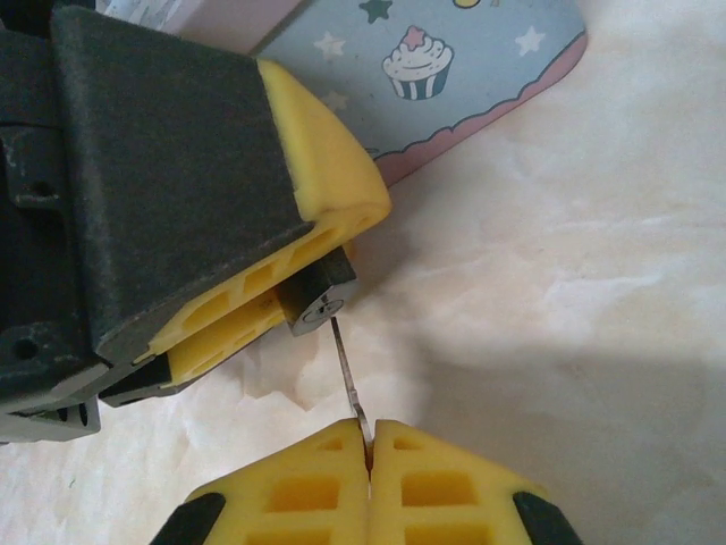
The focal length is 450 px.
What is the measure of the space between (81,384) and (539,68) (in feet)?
0.404

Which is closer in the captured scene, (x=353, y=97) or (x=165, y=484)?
(x=353, y=97)

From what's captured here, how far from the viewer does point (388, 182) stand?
0.140m

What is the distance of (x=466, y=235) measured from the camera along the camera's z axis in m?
0.118

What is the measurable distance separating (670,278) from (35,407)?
0.114 metres

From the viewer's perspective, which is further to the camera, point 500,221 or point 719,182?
point 500,221

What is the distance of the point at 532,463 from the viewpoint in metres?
0.086

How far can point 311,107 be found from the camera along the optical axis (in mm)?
91

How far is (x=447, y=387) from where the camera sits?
0.343ft

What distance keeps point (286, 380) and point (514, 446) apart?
0.251 feet

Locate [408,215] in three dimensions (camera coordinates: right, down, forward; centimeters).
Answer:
(1.4, -1.9, 13.5)

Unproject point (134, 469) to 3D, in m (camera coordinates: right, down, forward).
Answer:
(-0.096, 0.081, 0.185)

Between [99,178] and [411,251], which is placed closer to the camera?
[99,178]

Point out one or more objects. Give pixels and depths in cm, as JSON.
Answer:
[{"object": "pale-blue cartoon tin", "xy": [477, 80], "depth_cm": 11.6}, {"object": "pale marbled table", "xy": [590, 342], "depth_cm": 8.8}, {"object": "tiny dark-bodied padlock", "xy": [320, 302], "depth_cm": 10.5}, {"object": "tiny thin silvery metal key", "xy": [346, 366], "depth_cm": 12.5}]

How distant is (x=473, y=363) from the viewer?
4.04 inches

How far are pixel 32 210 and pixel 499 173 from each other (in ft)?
0.336

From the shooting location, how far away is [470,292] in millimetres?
110

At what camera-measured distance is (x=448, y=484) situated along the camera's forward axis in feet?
0.234
